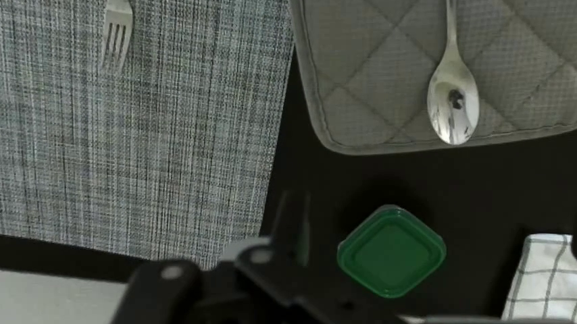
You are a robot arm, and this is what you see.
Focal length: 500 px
**Less than 23 centimetres from the camera: is that where the spot at (436, 33) is? Write 1 for yes and 0 for no.**
0

**Less than 47 centimetres from the camera: is that where the spot at (459, 137) is? Write 1 for yes and 0 for no.**
1

**Less than 80 centimetres from the camera: is that where the spot at (15, 67) is? Write 1 for yes and 0 for no.**
1

**Less than 71 centimetres from the camera: is that where the spot at (480, 236) is? Write 1 for yes and 0 for no.**
1

**Less than 80 centimetres from the camera: is that where the spot at (226, 98) is? Write 1 for yes and 0 for no.**
1

**Less than 80 centimetres from the camera: is that where the spot at (247, 172) is? Write 1 for yes and 0 for no.**
1

**Between the spot at (534, 287) and the spot at (436, 33), how far is it? Reply in plain English.**
The distance of the spot at (436, 33) from the spot at (534, 287) is about 34.5 centimetres.

